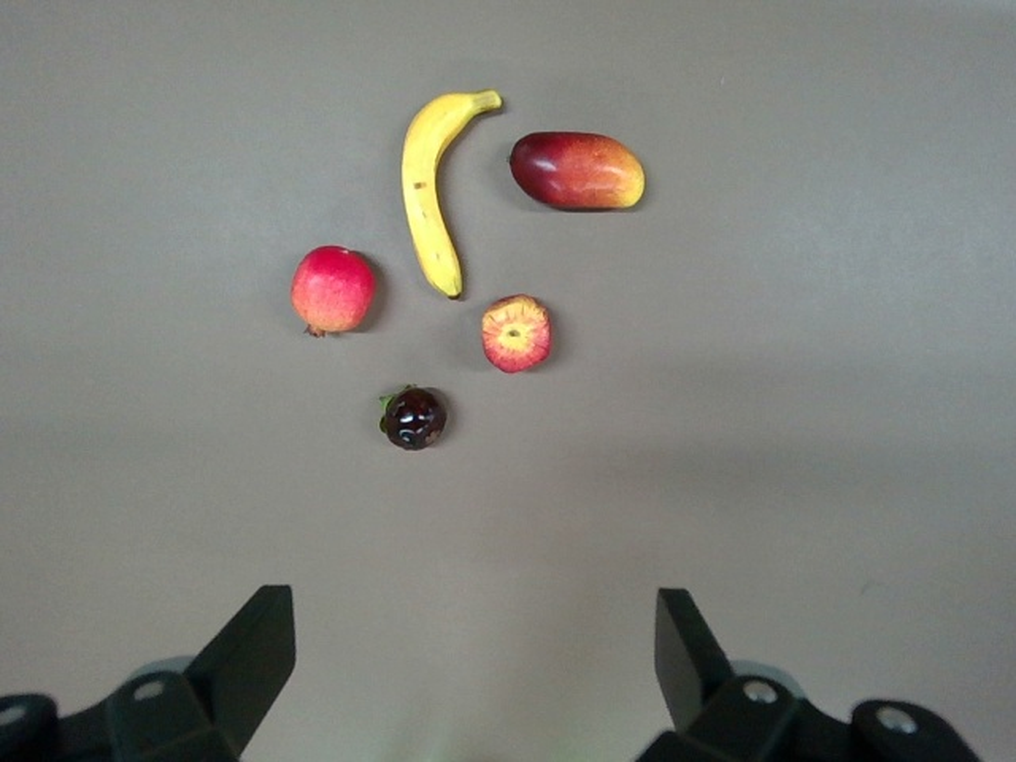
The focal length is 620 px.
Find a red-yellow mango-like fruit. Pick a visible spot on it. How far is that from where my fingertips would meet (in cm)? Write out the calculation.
Where the fingertips would meet: at (474, 620), depth ≈ 16.4 cm
Red-yellow mango-like fruit: at (575, 170), depth ≈ 53.3 cm
Ahead = object depth − fingertip depth = 53.3 − 16.4 = 36.9 cm
Right of the fingertips ≈ 6.4 cm
Down from the fingertips ≈ -25.1 cm
Total distance = √(ahead² + right² + down²) = √(36.9² + 6.4² + (-25.1)²) = 45.1 cm
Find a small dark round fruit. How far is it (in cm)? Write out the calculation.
Location: (415, 418)
Edge pixels: (400, 447), (428, 390)
Apparent size = √((428 − 400)² + (447 − 390)²) = 64 px
Actual size ≈ 6.1 cm
Depth = focal length × actual size ÷ apparent size = 620 × 6.1 ÷ 64 = 59.1 cm
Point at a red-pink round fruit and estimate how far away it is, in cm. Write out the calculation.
Location: (334, 288)
Edge pixels: (291, 291), (377, 291)
Apparent size = 377 − 291 = 86 px
Actual size ≈ 7.6 cm
Depth = focal length × actual size ÷ apparent size = 620 × 7.6 ÷ 86 = 54.8 cm
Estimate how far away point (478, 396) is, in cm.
62.6
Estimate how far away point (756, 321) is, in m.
0.599
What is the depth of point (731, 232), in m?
0.587
